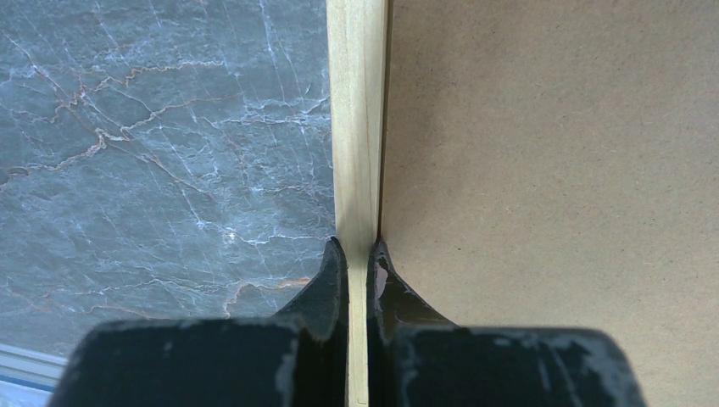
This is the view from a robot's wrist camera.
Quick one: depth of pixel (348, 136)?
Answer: 122 millimetres
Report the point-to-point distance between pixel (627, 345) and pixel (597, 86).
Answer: 133 millimetres
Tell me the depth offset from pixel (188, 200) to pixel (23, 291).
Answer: 73 millimetres
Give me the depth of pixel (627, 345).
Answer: 172 millimetres
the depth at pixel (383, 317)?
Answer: 76 millimetres
